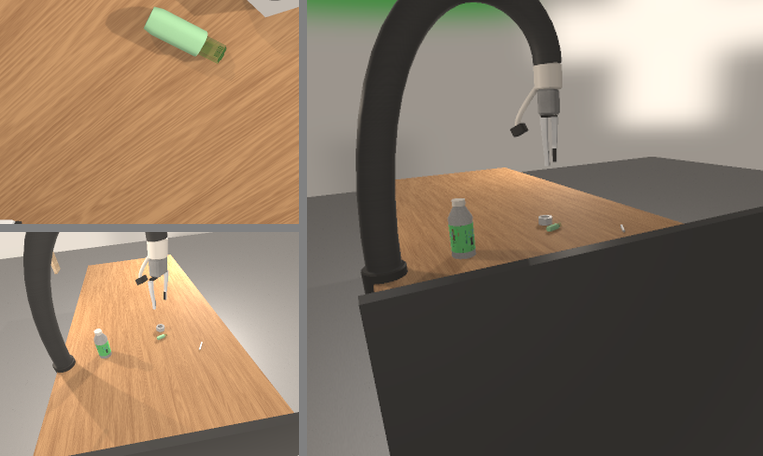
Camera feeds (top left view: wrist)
Question: Please report the distance between the lens and the spot at pixel 73,118.
Answer: It's about 301 mm away.

Question: Tell me the distance between the camera and the plug at 184,35.
Answer: Around 248 mm.

Question: Give the 3D distance separating the plug at 184,35 and the spot at pixel 84,118.
Answer: Roughly 100 mm in a straight line.

Question: Depth of the spot at pixel 84,118 from the viewer?
Answer: It's 300 mm away.

